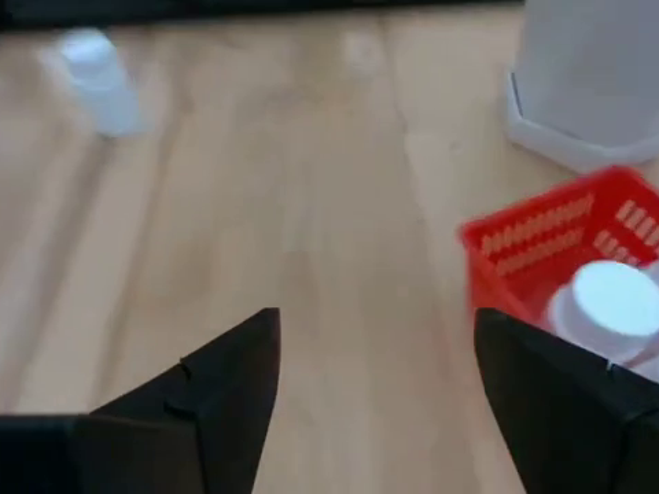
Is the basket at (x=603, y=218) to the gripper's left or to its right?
From what I can see, right.
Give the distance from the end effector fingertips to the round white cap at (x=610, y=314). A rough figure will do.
My estimate: 117 millimeters.
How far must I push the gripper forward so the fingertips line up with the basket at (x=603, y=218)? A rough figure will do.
The basket at (x=603, y=218): 151 millimeters.
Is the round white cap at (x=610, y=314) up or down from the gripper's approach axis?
The gripper should go down.
